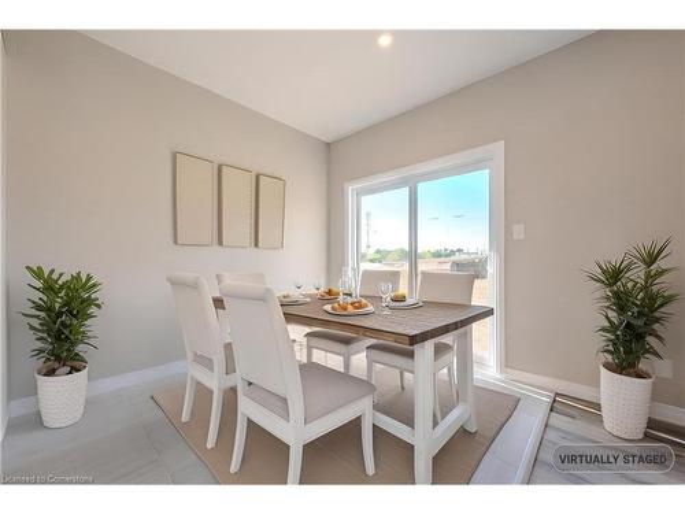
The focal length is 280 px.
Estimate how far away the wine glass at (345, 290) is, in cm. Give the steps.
Edges: (344, 276), (344, 301)
True size ≈ 17.4 cm
Apparent size = 301 − 276 = 25 px
Depth = focal length × true size ÷ apparent size = 280 × 17.4 ÷ 25 = 194.9 cm
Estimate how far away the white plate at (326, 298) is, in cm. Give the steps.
Edges: (317, 297), (338, 298)
True size ≈ 16.2 cm
Apparent size = √((338 − 317)² + (298 − 297)²) = 21 px
Depth = focal length × true size ÷ apparent size = 280 × 16.2 ÷ 21 = 216.0 cm
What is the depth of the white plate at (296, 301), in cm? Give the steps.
Edges: (278, 299), (310, 300)
True size ≈ 22.5 cm
Apparent size = √((310 − 278)² + (300 − 299)²) = 32 px
Depth = focal length × true size ÷ apparent size = 280 × 22.5 ÷ 32 = 196.9 cm
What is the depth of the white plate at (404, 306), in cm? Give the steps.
Edges: (389, 306), (423, 305)
True size ≈ 20.6 cm
Apparent size = √((423 − 389)² + (306 − 305)²) = 34 px
Depth = focal length × true size ÷ apparent size = 280 × 20.6 ÷ 34 = 169.6 cm
